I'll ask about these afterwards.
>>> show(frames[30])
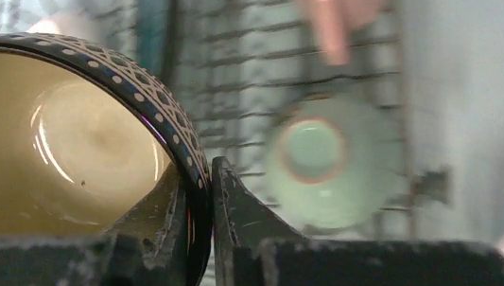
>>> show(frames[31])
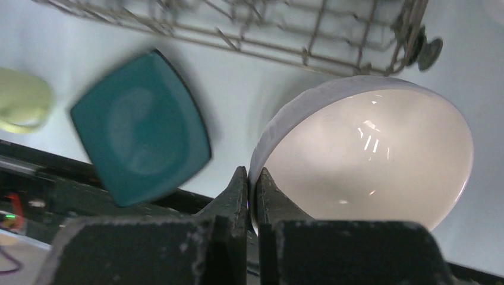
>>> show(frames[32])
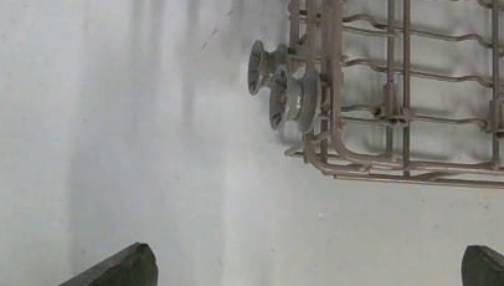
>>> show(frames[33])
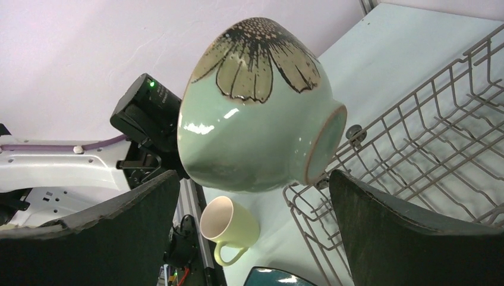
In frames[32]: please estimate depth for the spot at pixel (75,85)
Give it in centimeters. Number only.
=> 30.9
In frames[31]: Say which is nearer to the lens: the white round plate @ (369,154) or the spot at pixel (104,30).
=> white round plate @ (369,154)
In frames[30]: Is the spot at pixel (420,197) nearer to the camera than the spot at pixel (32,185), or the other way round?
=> spot at pixel (32,185)
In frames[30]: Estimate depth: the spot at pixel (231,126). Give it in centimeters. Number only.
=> 41.4
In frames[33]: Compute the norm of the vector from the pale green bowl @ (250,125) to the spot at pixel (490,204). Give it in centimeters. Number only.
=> 37.6
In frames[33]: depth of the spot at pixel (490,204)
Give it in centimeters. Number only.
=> 32.6
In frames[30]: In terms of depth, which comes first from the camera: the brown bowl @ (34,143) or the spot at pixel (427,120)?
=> brown bowl @ (34,143)
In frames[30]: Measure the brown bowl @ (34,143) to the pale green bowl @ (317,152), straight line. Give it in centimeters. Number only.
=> 20.8
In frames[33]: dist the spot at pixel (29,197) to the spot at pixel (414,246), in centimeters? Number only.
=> 49.0
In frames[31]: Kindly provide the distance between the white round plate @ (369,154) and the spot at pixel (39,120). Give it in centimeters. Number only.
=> 43.7
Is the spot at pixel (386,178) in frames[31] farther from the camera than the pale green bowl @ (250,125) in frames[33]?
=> Yep.
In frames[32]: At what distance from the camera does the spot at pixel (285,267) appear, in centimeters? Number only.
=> 31.9
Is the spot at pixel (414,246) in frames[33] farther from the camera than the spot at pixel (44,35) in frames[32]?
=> Nope.
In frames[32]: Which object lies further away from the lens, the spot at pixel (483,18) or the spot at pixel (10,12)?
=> spot at pixel (483,18)
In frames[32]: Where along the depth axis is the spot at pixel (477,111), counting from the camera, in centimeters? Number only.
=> 36.3
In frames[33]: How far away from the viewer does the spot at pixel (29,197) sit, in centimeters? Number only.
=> 37.6
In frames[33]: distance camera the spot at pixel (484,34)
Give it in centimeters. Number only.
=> 46.4
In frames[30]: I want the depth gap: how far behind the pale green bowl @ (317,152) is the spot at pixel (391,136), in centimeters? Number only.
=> 5.1
